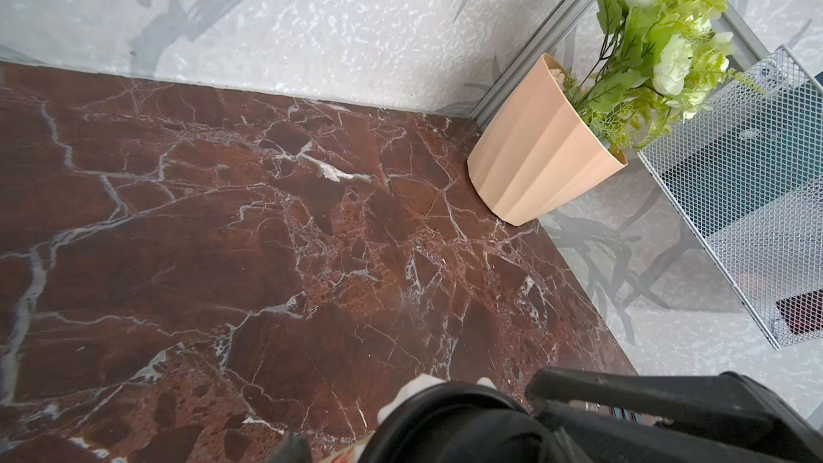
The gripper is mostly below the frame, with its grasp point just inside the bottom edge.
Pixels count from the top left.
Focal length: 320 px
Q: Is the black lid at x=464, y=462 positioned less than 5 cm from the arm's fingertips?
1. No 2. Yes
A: 2.
